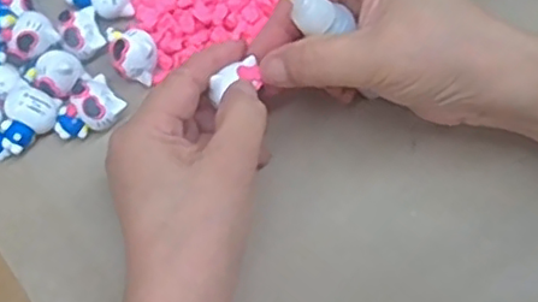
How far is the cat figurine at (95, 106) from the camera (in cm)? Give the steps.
Endpoints: (104, 76), (60, 137)
True size ~ 3.8 cm
Size in the image = sqrt((104 - 60)**2 + (137 - 76)**2) = 75 px
Focal length ~ 710 px
Depth = focal length * true size / size in the image = 710 * 3.8 / 75 = 36.0 cm
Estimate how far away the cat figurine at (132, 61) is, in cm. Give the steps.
Endpoints: (132, 28), (132, 80)
True size ~ 2.6 cm
Size in the image = 80 - 28 = 52 px
Depth = focal length * true size / size in the image = 710 * 2.6 / 52 = 35.5 cm
